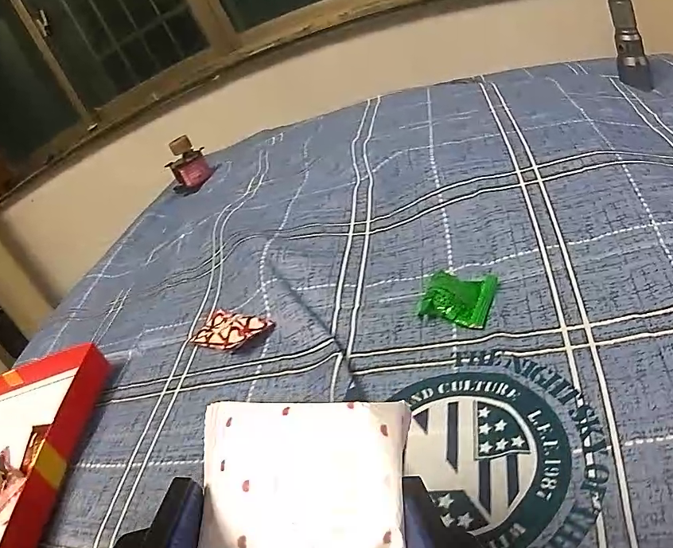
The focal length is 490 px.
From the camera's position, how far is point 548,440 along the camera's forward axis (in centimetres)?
21.5

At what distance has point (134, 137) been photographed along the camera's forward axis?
1616mm

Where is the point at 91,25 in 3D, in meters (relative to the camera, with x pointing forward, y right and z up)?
(1.581, -0.913, 1.024)

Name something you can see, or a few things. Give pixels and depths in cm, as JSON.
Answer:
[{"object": "green packet", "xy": [457, 298], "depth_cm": 30.5}, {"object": "round emblem", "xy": [504, 459], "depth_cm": 21.5}]

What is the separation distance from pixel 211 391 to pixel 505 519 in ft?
0.745

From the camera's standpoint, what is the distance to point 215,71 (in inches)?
56.62

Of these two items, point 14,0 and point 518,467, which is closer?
point 518,467

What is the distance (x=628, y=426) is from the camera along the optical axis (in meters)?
0.202

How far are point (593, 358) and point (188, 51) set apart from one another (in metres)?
1.761

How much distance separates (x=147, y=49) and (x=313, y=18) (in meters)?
0.672

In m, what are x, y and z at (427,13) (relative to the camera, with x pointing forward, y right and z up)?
(1.233, 0.265, 0.744)

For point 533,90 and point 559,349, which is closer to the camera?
point 559,349

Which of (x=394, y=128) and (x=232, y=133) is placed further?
(x=232, y=133)

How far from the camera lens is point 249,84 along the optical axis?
4.762ft

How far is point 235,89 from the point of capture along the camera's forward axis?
1.467m

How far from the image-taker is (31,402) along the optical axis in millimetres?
404

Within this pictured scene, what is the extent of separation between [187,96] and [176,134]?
14.8cm

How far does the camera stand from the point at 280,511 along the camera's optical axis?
0.101 m
